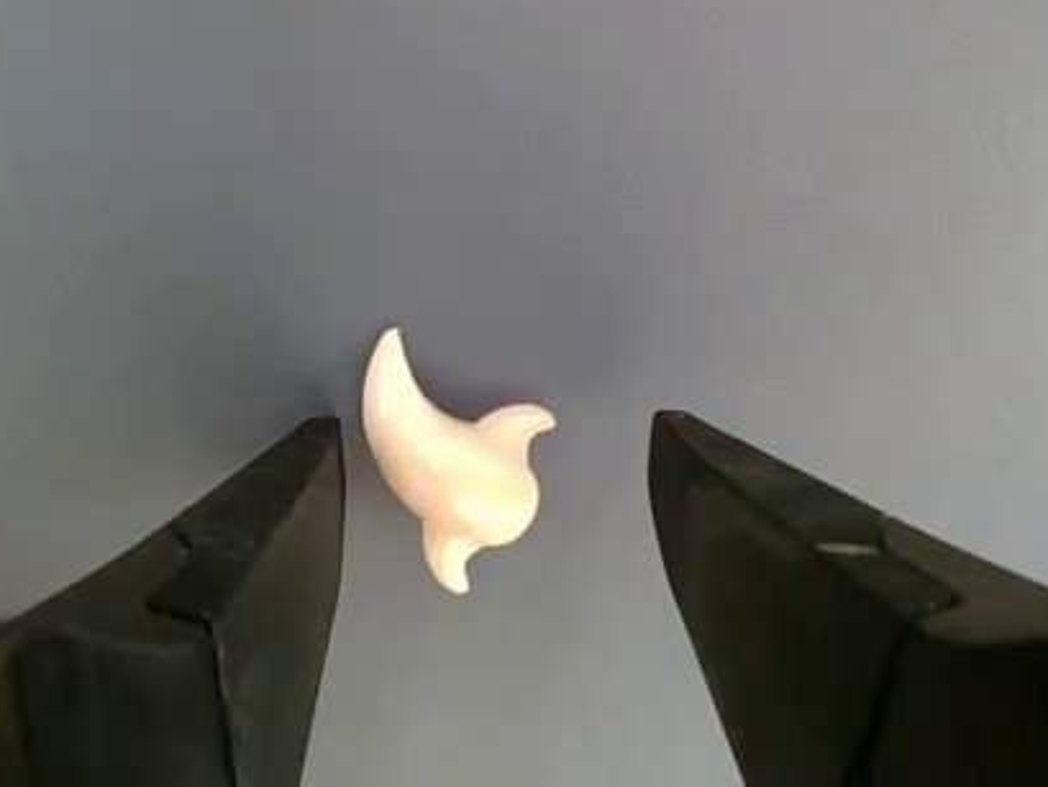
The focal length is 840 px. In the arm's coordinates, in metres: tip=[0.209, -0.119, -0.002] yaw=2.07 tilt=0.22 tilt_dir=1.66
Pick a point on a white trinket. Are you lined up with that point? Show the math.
White trinket: pixel (452, 480)
Spot straight below the gripper: (497, 467)
Error right in the image: about -0.006 m
Error up in the image: about -0.001 m
Image right, in the arm's axes = (cos(yaw), sin(yaw)) = (cos(2.07), sin(2.07)) = (-0.479, 0.878)
Image up, in the arm's axes = (-sin(yaw), cos(yaw)) = (-0.878, -0.479)
Move = error right * image right + error up * image up = -0.006 * (-0.479, 0.878) + (-0.001) * (-0.878, -0.479) = (0.004, -0.005) m
Target = tip + move = (0.209, -0.119) + (0.004, -0.005) = (0.213, -0.124) m
Distance to move = sqrt(0.004^2 + (-0.005)^2) = 0.006 m
Lined up (within 0.02 m)? 0.006 < 0.02, so yes
